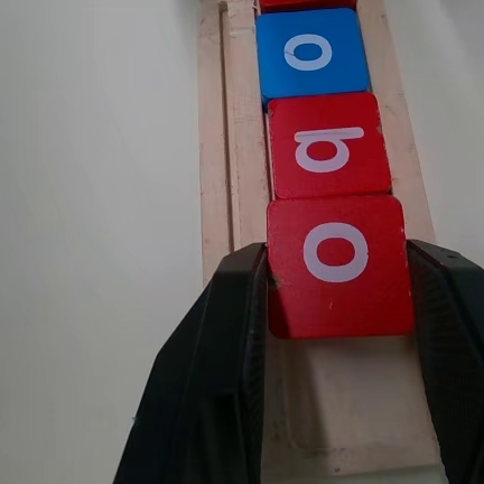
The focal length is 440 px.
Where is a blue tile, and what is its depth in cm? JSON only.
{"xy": [315, 40], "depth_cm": 11.7}
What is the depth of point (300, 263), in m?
0.09
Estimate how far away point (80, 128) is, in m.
0.12
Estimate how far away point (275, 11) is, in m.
0.12
